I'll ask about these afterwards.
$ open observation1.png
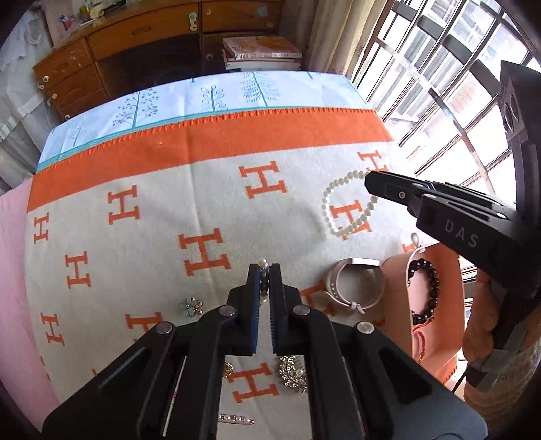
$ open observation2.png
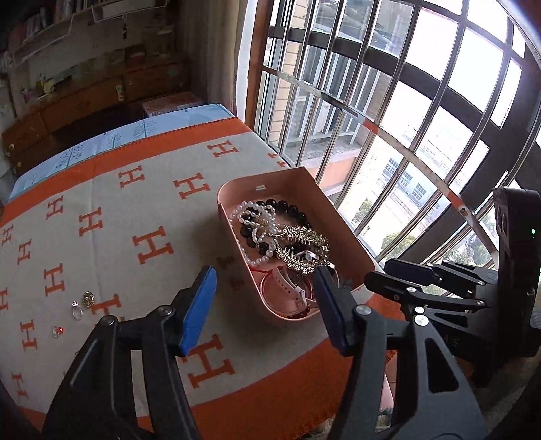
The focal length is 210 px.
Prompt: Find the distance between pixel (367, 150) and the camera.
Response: 52 cm

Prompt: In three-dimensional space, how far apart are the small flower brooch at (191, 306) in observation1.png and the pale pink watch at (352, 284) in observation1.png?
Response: 17 cm

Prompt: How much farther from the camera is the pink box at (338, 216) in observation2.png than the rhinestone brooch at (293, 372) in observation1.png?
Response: 7 cm

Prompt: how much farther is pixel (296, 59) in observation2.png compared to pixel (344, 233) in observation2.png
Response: 42 cm

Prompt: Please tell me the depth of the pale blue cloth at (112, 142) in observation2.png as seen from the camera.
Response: 36 cm

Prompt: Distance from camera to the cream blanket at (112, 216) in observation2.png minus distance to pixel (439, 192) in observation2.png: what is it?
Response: -12 cm

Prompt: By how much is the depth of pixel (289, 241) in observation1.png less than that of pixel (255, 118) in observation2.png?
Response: 74 cm

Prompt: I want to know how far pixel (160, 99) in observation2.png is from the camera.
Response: 76 cm

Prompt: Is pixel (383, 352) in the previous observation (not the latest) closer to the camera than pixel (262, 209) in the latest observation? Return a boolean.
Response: true

